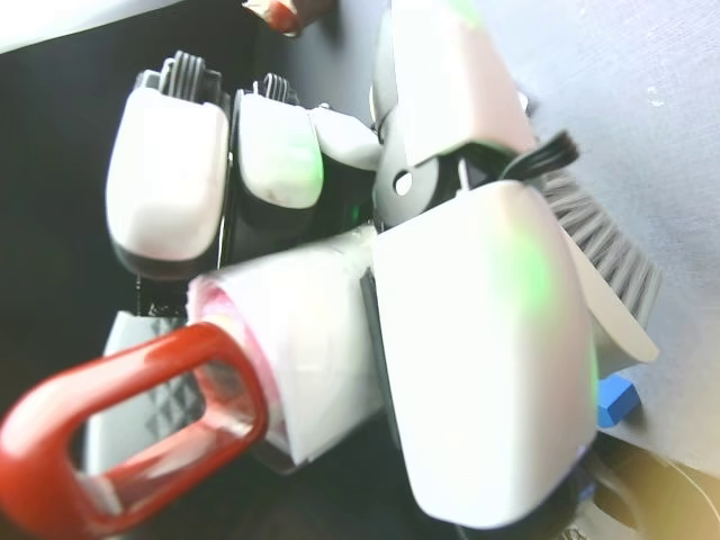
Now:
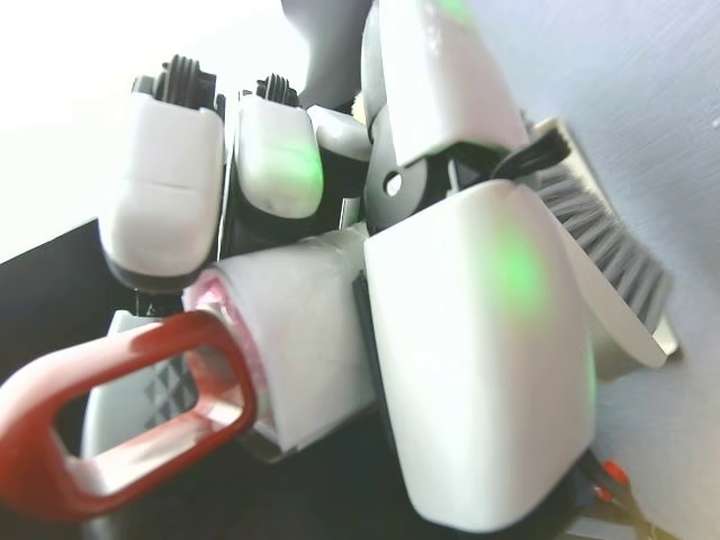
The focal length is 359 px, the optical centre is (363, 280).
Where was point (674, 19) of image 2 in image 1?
out of view
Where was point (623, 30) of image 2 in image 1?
out of view
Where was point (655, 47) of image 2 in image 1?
out of view
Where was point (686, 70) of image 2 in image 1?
out of view
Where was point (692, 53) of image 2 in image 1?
out of view
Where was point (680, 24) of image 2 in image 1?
out of view
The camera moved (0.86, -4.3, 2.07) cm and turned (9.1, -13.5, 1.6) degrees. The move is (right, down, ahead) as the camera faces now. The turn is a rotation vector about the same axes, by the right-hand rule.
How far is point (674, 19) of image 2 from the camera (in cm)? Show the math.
Match in image 1: out of view, so can't triangulate
Depth by eye ≈ 15.6 cm
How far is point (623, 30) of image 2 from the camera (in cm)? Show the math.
Match in image 1: out of view, so can't triangulate
Depth by eye ≈ 17.7 cm
